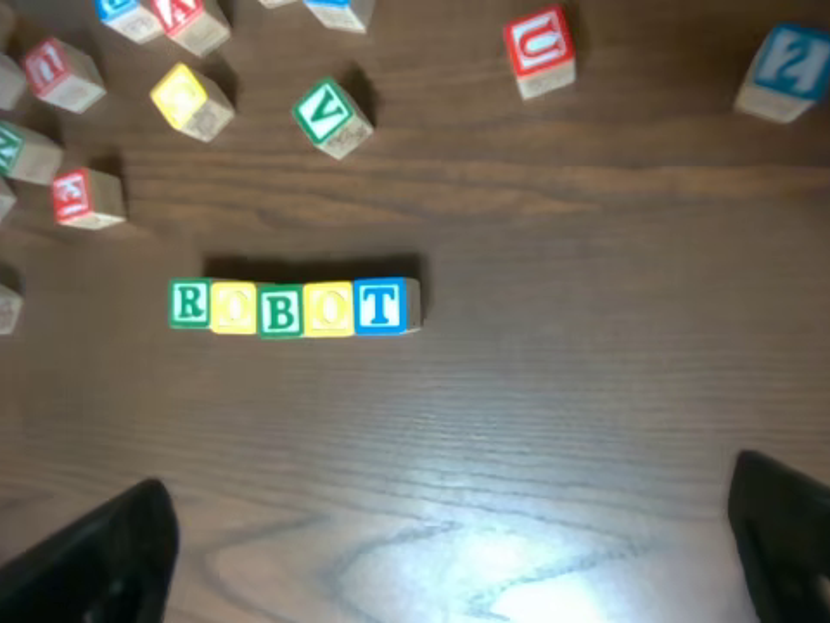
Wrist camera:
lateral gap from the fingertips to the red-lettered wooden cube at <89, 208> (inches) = left by 9
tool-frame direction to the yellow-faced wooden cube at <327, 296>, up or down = down
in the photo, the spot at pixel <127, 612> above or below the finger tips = below
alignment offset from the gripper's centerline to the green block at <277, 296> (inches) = left by 4 and down by 2
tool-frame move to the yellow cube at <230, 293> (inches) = left by 5, down by 2 and forward by 9
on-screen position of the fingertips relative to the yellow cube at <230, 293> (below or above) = below
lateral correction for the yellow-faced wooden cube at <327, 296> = left
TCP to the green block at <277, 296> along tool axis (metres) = 0.22
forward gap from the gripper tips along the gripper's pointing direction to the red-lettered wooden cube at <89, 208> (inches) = 11
